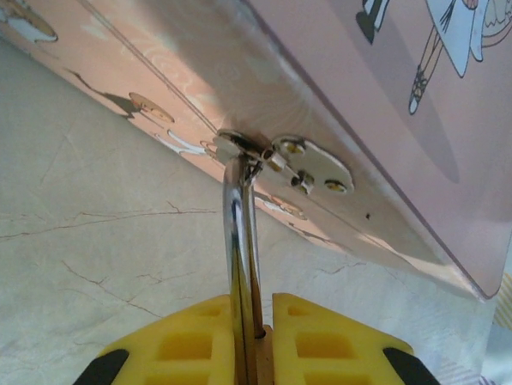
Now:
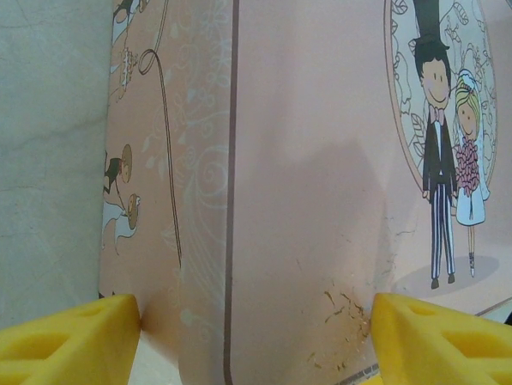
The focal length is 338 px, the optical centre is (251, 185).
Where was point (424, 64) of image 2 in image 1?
out of view
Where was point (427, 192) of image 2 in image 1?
out of view
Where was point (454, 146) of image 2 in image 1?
out of view
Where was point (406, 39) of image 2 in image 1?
out of view
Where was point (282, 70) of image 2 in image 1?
out of view
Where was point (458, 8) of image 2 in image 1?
out of view
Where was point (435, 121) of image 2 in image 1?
out of view
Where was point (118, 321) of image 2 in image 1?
on the gripper
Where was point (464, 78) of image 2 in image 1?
out of view
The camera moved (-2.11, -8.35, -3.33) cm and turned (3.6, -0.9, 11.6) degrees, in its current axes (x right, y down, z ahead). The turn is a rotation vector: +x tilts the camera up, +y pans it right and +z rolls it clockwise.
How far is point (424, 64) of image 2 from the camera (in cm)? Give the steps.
In image 1: out of view, so can't triangulate
Depth by eye ≈ 12.4 cm
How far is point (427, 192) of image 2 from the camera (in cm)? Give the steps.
In image 1: out of view, so can't triangulate
Depth by eye ≈ 12.0 cm
